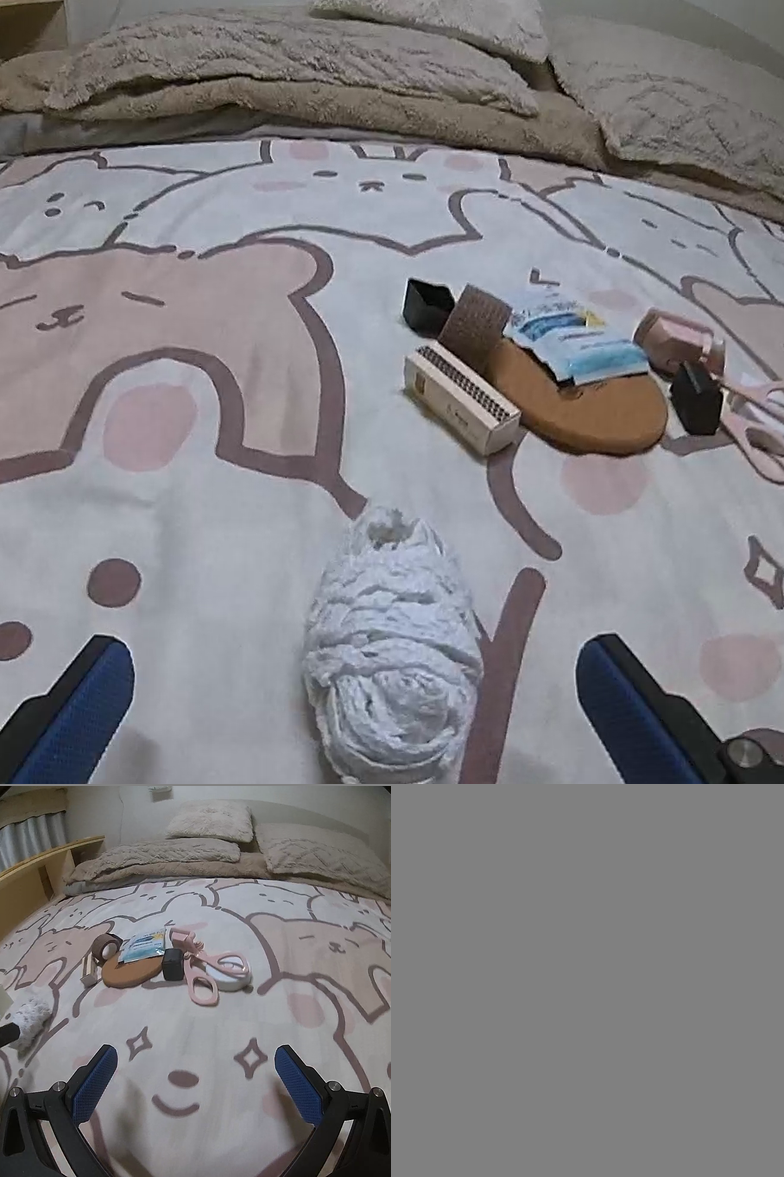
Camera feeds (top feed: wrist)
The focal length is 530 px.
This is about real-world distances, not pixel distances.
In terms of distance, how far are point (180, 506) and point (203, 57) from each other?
0.638 m

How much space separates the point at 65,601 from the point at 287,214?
0.347 meters

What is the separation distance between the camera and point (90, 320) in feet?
0.919

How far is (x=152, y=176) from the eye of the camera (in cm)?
47.4

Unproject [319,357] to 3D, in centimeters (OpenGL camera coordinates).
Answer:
(-3.6, 1.8, -26.7)

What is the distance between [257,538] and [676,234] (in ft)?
1.755

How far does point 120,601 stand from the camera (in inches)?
5.84

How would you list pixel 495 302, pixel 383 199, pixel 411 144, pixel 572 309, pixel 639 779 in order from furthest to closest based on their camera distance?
pixel 411 144
pixel 383 199
pixel 572 309
pixel 495 302
pixel 639 779

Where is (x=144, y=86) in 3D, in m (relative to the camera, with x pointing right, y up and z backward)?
(-0.304, 0.418, -0.559)

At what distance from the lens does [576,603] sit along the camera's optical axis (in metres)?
0.166

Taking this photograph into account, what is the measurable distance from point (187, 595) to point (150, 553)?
0.023m

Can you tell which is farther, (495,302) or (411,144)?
(411,144)

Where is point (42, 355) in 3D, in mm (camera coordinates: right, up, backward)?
(-192, 29, -250)

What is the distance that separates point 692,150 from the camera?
673mm

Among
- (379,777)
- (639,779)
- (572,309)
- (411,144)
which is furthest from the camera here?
(411,144)

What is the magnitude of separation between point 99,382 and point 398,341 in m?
0.156

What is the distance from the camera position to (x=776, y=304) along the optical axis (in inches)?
16.53

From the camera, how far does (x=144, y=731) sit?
0.376ft

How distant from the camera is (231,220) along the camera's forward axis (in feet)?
1.309

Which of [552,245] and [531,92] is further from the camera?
[531,92]

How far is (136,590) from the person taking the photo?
0.153m

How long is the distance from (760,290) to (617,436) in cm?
36.7

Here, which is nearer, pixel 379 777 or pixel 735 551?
pixel 379 777
